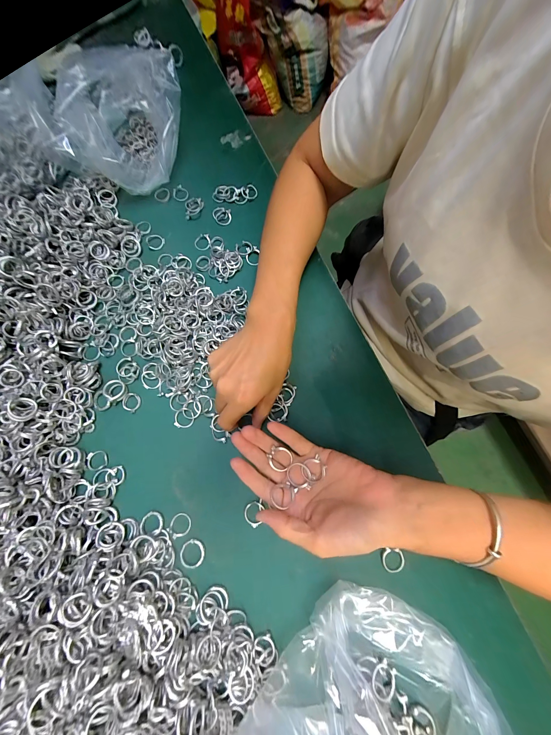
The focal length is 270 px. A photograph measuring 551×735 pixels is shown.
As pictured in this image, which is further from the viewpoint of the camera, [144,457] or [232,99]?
[232,99]

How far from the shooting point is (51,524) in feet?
0.813

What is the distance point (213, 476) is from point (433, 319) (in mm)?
262

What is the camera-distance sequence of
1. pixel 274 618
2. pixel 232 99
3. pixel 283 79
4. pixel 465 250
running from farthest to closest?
pixel 283 79, pixel 232 99, pixel 274 618, pixel 465 250

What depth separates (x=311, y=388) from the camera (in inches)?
12.05

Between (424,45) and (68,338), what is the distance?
41.0cm

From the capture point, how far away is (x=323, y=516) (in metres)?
0.208

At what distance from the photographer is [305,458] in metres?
0.238

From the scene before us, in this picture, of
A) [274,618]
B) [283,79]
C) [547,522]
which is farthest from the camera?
[283,79]

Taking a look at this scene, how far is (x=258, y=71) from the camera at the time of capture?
1.380 meters

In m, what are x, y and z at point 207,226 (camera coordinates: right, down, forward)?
(-0.094, -0.193, 0.366)

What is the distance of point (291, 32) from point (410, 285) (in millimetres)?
1787

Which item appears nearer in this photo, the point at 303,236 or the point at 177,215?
the point at 303,236

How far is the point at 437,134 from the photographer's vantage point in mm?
181

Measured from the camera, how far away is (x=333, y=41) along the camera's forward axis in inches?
51.93

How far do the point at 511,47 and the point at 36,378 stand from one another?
0.447 metres

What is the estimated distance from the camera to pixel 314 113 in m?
1.576

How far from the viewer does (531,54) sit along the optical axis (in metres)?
0.138

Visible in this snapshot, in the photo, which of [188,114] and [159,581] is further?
[188,114]

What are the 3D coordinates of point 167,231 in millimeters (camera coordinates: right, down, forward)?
(-150, -189, 372)

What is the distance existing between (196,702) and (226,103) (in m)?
0.732

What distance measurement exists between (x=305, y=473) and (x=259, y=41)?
1978 millimetres

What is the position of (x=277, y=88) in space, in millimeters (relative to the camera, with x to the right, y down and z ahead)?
(11, -1521, 1455)
